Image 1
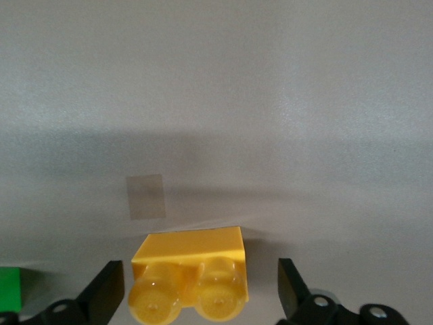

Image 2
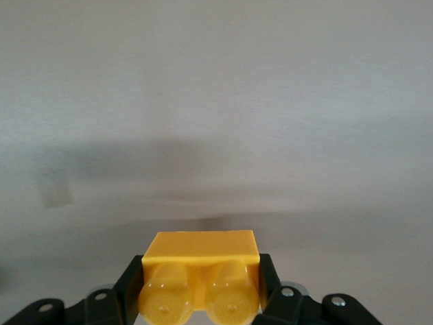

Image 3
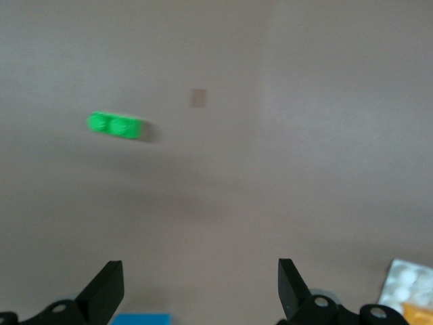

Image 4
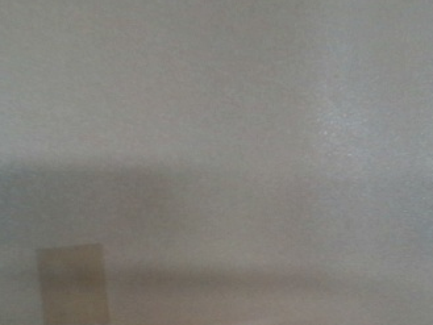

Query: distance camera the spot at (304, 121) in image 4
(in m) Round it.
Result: 0.18
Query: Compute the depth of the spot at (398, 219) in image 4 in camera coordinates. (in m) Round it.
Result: 0.18
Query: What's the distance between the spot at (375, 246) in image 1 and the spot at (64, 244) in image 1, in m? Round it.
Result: 0.21
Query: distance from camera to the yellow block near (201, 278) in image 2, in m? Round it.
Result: 0.14
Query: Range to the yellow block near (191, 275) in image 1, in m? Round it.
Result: 0.15
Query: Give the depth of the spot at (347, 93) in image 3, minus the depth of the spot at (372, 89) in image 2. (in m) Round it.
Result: 0.20
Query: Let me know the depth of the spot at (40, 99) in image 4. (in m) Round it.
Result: 0.18
